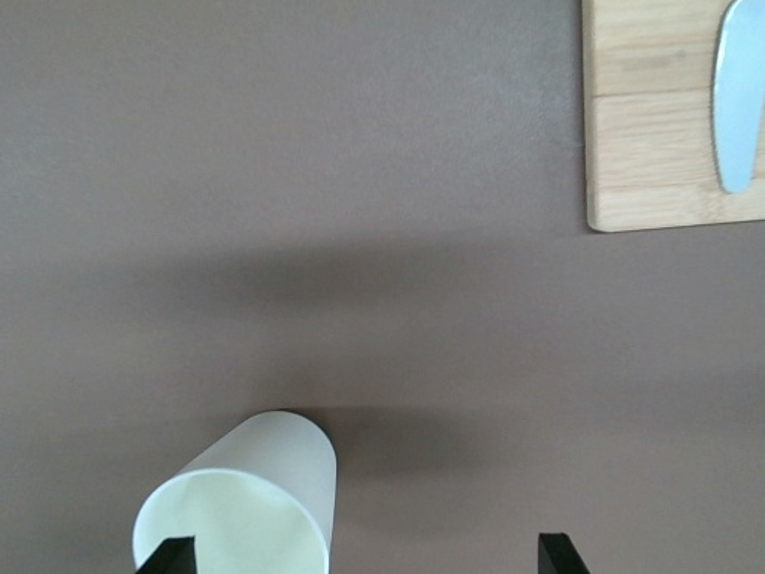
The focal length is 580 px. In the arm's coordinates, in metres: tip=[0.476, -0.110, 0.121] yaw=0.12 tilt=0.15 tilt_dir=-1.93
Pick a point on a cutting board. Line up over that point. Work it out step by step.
Cutting board: at (652, 23)
Going straight down, the gripper lands at: (397, 392)
Error right in the picture ~ 0.104 m
Error up in the picture ~ 0.162 m
Picture right, in the arm's axes = (cos(yaw), sin(yaw)) = (cos(0.12), sin(0.12)) = (0.993, 0.120)
Picture up, in the arm's axes = (-sin(yaw), cos(yaw)) = (-0.120, 0.993)
Move = error right * picture right + error up * picture up = 0.104 * (0.993, 0.120) + 0.162 * (-0.120, 0.993) = (0.084, 0.173) m
New position = tip + move = (0.476, -0.110) + (0.084, 0.173) = (0.560, 0.063) m
Length of the move = sqrt(0.084**2 + 0.173**2) = 0.192 m
Lined up before the move (within 0.02 m)? 0.192 >= 0.02, so no
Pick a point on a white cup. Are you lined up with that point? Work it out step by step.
White cup: at (254, 501)
Going straight down, the gripper lands at: (397, 392)
Error right in the picture ~ -0.072 m
Error up in the picture ~ -0.054 m
Picture right, in the arm's axes = (cos(yaw), sin(yaw)) = (cos(0.12), sin(0.12)) = (0.993, 0.120)
Picture up, in the arm's axes = (-sin(yaw), cos(yaw)) = (-0.120, 0.993)
Move = error right * picture right + error up * picture up = -0.072 * (0.993, 0.120) + (-0.054) * (-0.120, 0.993) = (-0.065, -0.062) m
New position = tip + move = (0.476, -0.110) + (-0.065, -0.062) = (0.411, -0.172) m
Length of the move = sqrt((-0.065)**2 + (-0.062)**2) = 0.090 m
Lined up (within 0.02 m)? 0.090 >= 0.02, so no
